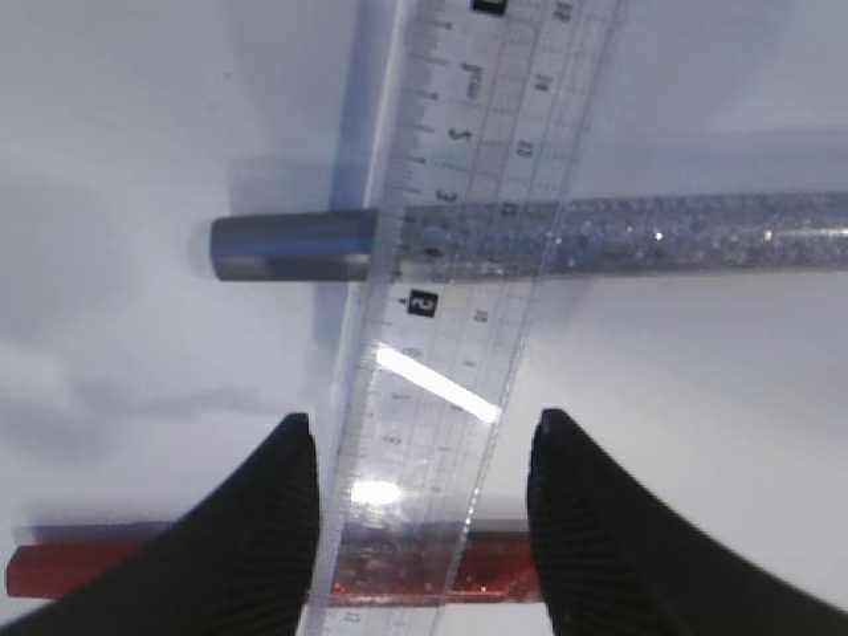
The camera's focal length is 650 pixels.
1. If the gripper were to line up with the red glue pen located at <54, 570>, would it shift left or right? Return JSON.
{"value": "left"}
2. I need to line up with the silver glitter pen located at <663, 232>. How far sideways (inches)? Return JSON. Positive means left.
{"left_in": -1.7}
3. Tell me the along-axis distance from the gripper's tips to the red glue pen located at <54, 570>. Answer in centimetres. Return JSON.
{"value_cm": 1.3}
